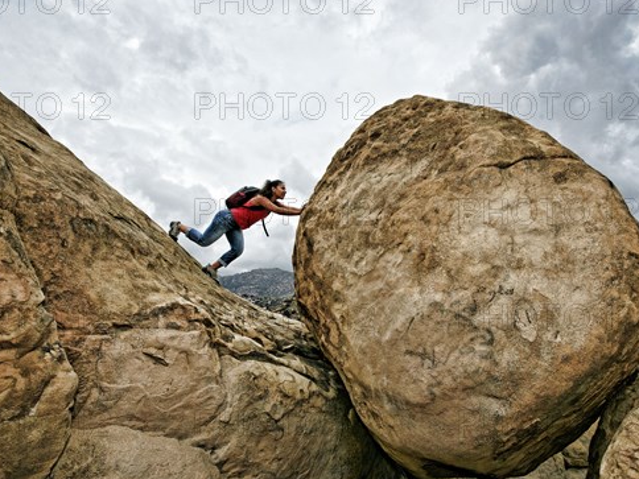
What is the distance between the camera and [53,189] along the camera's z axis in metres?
5.28

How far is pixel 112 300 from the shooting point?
501cm

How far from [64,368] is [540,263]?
5.09 metres

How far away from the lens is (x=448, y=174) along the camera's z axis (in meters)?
5.33

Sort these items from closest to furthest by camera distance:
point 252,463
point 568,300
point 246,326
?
point 568,300 → point 252,463 → point 246,326

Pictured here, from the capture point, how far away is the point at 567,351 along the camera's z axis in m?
4.37

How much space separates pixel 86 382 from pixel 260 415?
2.05 m

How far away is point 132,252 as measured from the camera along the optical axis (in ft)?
18.5

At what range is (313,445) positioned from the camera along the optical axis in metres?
5.96

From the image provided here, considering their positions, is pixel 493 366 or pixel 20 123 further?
pixel 20 123

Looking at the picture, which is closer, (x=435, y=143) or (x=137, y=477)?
(x=137, y=477)

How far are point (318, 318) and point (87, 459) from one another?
10.4 feet

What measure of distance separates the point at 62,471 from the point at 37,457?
32 centimetres

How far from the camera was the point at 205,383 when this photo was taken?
16.8 feet

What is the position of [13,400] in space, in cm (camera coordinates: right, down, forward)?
(-290, 153, 412)

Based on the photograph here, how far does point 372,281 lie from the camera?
17.4ft

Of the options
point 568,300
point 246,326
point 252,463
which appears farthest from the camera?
point 246,326

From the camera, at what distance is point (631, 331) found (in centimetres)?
449

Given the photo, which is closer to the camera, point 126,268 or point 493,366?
point 493,366

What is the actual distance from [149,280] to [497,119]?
491 cm

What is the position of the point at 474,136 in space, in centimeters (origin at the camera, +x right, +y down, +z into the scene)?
(195, -129, 546)

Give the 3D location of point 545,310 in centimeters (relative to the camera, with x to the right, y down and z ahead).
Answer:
(237, 75, 449)

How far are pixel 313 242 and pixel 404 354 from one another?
7.06ft
